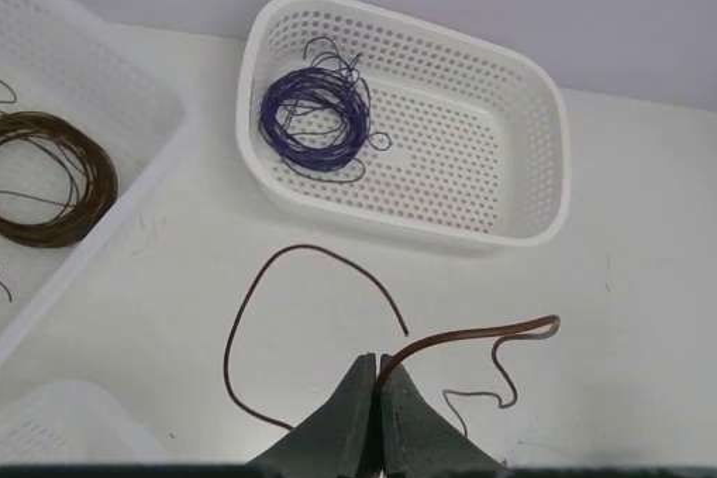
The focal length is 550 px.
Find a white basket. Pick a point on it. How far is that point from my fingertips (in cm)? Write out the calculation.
Where the fingertips would meet: at (377, 364), depth: about 14.9 cm
White basket: at (472, 172), depth: about 66.9 cm
Ahead = object depth - fingertip depth = 66.9 - 14.9 = 52.0 cm
Right of the fingertips: about 10.9 cm
Down from the fingertips: about -17.2 cm
Total distance = sqrt(ahead^2 + right^2 + down^2) = sqrt(52.0^2 + 10.9^2 + (-17.2)^2) = 55.8 cm
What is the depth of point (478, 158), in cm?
67.7
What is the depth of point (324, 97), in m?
0.623
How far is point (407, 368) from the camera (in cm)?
58.3
